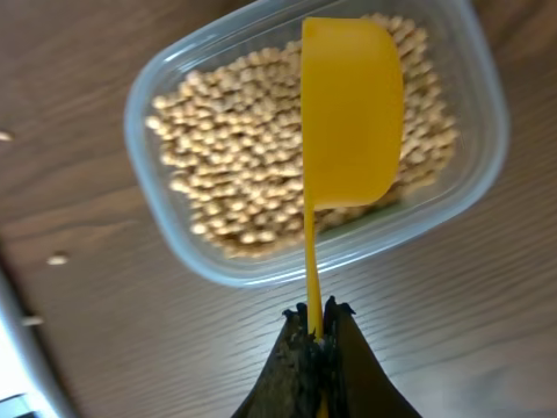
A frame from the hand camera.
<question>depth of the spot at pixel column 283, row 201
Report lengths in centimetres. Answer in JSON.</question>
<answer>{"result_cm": 19.2}</answer>
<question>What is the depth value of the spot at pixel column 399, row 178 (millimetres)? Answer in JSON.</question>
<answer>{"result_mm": 186}</answer>
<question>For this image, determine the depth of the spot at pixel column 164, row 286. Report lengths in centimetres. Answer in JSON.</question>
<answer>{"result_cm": 26.0}</answer>
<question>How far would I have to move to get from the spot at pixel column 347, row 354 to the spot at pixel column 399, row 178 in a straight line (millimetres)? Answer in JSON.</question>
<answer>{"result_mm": 132}</answer>
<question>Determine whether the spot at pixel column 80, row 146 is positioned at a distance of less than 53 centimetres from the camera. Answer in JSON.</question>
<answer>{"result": true}</answer>
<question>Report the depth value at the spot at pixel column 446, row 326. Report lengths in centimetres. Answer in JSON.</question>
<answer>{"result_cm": 23.6}</answer>
